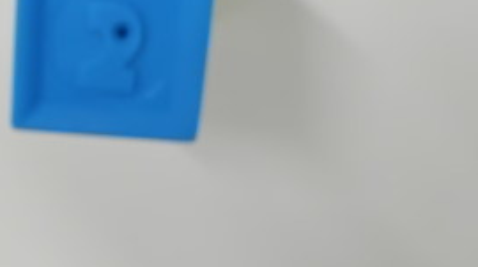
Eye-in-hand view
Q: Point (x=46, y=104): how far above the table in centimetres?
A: 10.0
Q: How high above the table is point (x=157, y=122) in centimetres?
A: 10.1
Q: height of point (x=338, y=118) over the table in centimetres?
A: 0.0
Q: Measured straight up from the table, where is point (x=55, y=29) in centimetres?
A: 9.9
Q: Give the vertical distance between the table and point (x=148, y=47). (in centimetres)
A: 9.9
